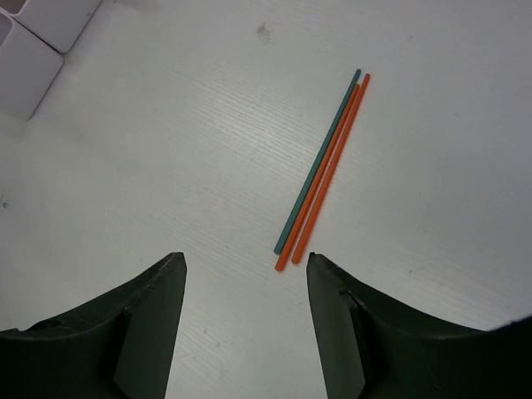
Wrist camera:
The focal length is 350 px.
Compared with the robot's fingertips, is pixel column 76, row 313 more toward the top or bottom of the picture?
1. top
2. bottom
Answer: 2
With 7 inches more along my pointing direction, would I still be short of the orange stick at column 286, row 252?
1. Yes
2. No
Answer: 2
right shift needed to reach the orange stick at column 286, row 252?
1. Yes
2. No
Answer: 1
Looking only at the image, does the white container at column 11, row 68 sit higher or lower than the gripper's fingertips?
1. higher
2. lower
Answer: 1
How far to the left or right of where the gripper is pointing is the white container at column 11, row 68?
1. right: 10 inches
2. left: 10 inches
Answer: 2
